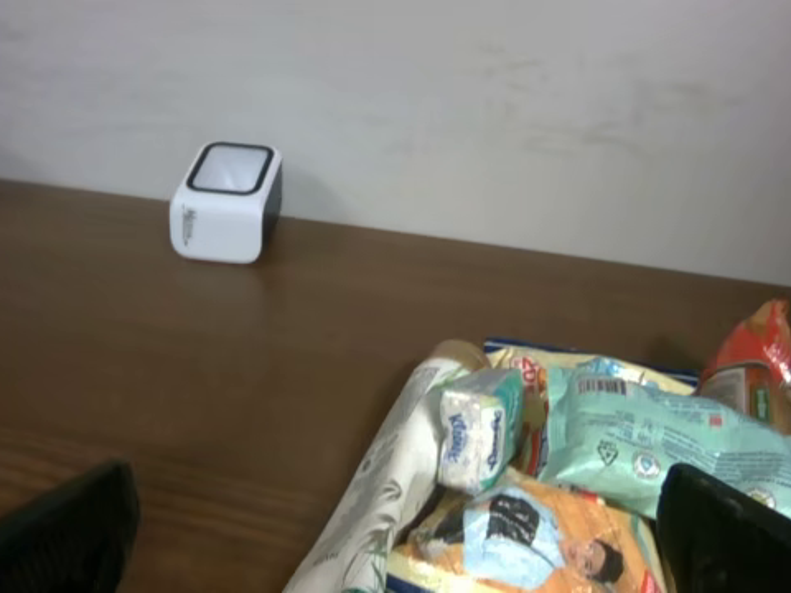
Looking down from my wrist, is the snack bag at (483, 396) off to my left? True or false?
false
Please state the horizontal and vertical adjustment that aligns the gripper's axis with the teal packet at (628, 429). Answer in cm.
10.9 centimetres right; 9.1 centimetres down
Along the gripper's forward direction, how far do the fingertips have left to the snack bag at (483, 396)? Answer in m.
0.148 metres
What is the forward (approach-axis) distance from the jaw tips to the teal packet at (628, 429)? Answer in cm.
13.1 centimetres
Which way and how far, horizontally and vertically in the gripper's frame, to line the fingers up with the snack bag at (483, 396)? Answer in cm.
4.2 centimetres right; 8.4 centimetres down
